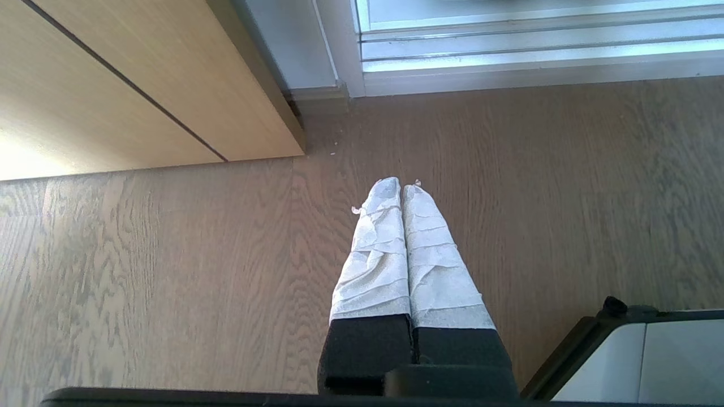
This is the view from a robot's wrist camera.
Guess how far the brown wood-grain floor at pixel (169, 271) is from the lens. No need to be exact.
72 centimeters
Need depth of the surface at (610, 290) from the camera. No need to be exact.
64 centimeters
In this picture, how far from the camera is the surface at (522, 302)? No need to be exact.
65 centimeters
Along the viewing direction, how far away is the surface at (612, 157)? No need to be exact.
70 centimeters
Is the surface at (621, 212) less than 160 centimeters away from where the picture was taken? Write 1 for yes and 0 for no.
1
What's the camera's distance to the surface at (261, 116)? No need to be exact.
57 centimeters
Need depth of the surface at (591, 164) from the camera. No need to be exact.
70 centimeters
